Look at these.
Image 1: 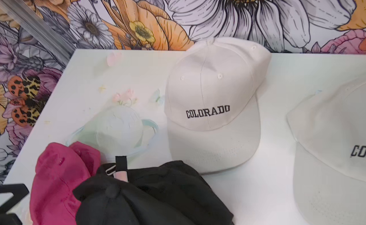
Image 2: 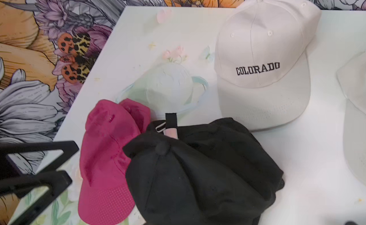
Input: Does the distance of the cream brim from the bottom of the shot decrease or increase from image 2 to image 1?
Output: Decrease
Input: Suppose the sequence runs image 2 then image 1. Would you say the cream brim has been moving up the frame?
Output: No
